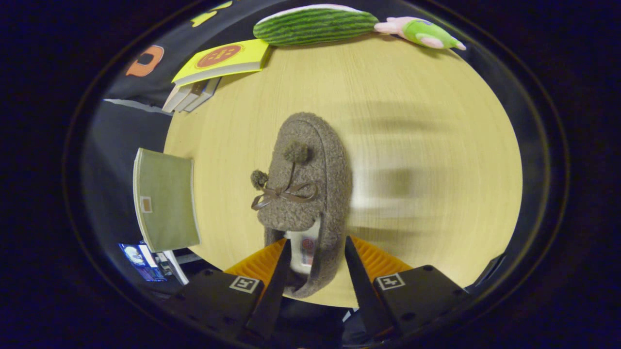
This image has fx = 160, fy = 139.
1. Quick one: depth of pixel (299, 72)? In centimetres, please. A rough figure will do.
Estimated at 24 cm.
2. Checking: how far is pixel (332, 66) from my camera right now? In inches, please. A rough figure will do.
Maybe 9 in.
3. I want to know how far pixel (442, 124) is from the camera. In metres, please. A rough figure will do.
Roughly 0.15 m.
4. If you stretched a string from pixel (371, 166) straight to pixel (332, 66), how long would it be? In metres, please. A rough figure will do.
I get 0.23 m.
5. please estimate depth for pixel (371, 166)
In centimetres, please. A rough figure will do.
Somewhere near 18 cm.
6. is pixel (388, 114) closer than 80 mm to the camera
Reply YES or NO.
NO
